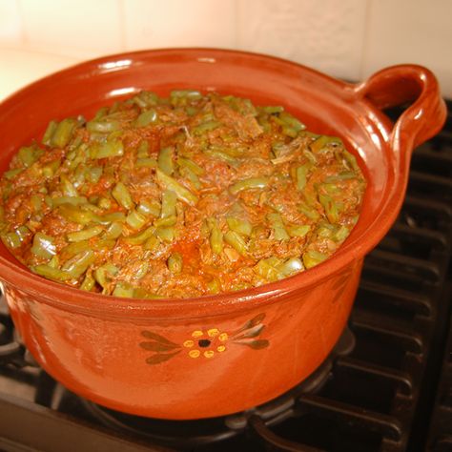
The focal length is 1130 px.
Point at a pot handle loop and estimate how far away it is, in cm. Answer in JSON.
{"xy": [402, 93], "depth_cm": 88.6}
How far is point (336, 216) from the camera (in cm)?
82.2
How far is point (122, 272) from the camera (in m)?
0.777
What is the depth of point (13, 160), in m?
0.882
